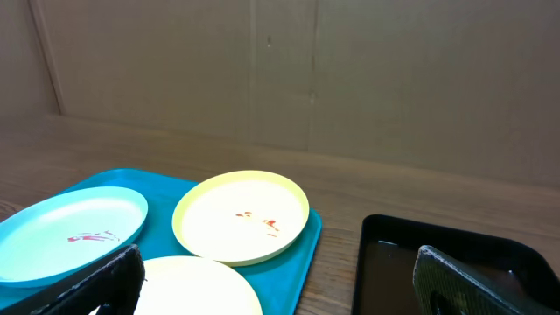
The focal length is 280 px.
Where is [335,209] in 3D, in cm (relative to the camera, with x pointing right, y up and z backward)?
(9.1, -8.3, -44.4)

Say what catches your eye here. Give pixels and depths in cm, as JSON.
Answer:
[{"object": "plates", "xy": [241, 214], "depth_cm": 40.4}]

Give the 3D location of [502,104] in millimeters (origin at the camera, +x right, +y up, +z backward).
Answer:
(398, 91, -496)

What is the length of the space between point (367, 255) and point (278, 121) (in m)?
0.389

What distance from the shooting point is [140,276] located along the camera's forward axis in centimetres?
9.4

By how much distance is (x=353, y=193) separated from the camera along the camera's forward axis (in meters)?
0.489

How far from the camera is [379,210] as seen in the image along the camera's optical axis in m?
0.443

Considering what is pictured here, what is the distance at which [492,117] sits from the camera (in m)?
0.509

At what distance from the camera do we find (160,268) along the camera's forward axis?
1.004 feet

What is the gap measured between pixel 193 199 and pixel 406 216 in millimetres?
321

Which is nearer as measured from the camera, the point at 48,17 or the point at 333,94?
the point at 333,94

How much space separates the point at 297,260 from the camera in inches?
13.42

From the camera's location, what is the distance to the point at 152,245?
14.25 inches

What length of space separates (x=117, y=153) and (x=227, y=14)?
394 mm

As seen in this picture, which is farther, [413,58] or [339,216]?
[413,58]

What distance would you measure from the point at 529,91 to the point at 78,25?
1048 mm

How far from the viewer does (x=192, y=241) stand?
0.359m

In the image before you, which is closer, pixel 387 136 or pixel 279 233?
pixel 279 233
